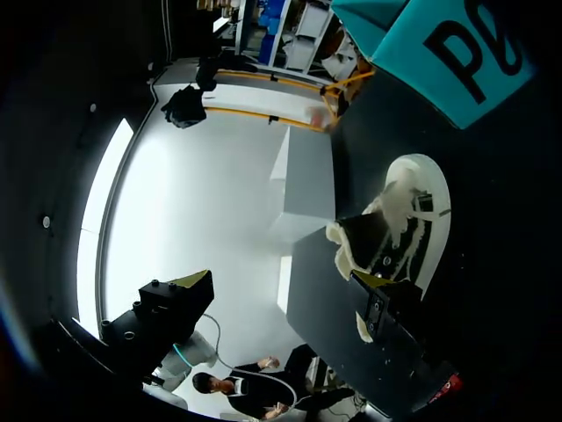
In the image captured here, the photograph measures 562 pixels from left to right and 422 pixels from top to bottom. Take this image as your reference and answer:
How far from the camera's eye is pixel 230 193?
69.21 inches

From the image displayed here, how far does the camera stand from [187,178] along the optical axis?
1713 millimetres

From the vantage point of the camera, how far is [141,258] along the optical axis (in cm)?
142.8

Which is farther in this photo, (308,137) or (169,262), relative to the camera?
(169,262)

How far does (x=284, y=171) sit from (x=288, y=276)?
0.94 meters

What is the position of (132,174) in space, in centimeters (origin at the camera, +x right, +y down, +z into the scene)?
(-169.7, -38.5, 159.3)

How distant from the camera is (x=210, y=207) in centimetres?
169.3

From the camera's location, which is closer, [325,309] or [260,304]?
[325,309]

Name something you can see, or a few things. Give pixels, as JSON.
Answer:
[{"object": "shoebox", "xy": [457, 52]}]

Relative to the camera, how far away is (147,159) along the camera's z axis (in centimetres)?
167.0

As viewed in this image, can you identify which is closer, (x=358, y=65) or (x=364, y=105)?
(x=364, y=105)

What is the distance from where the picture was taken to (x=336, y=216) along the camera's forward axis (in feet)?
1.52

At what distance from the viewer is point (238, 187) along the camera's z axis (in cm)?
178.7

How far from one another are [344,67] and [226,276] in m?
2.67

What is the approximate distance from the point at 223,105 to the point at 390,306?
258.4 cm

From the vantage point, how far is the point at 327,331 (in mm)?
377

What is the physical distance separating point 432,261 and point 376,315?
156 millimetres

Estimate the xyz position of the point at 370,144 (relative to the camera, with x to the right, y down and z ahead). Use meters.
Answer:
(0.190, -0.135, 0.346)
